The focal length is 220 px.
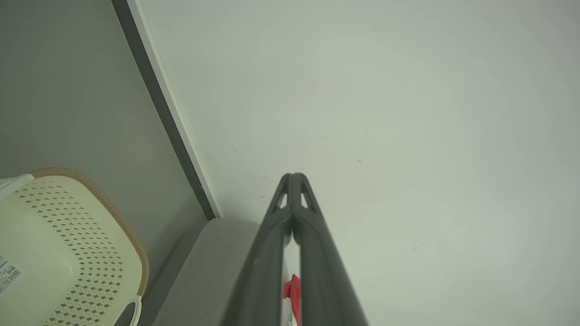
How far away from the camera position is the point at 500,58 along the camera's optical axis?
39.1 cm

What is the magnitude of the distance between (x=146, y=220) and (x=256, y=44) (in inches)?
21.34

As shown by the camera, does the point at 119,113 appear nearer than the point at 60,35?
No

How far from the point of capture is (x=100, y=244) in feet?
1.222

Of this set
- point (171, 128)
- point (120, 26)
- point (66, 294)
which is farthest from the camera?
point (171, 128)

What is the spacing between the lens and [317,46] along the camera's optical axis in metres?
0.478

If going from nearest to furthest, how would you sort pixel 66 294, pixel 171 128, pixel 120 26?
pixel 66 294
pixel 120 26
pixel 171 128

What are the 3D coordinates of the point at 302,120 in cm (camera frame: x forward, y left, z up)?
(58.5, -2.9, 13.8)

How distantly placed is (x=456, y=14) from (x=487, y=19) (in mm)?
56

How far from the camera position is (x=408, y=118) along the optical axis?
490 millimetres

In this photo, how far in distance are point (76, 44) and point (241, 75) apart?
34.4 cm

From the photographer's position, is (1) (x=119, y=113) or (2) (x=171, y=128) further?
(2) (x=171, y=128)

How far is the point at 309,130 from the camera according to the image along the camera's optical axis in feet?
1.910

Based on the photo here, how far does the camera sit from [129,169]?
0.533 m

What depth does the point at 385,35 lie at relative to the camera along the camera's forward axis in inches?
16.77

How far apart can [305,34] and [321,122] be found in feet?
0.653

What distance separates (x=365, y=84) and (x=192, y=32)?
411 millimetres

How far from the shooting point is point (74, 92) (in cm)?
42.9

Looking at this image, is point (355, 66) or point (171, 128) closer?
point (355, 66)

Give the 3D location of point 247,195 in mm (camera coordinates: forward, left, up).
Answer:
(748, 149, -79)

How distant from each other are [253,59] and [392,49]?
1.001ft

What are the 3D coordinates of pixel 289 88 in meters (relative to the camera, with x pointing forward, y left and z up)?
(0.547, 0.004, 0.210)

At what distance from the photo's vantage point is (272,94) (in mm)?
562
